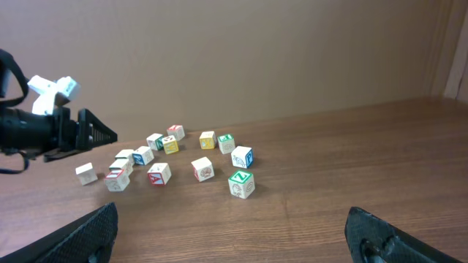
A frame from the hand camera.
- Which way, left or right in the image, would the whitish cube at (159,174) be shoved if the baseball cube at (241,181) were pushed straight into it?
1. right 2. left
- 2
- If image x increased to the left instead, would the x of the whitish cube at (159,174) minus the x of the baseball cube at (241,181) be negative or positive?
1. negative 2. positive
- 2
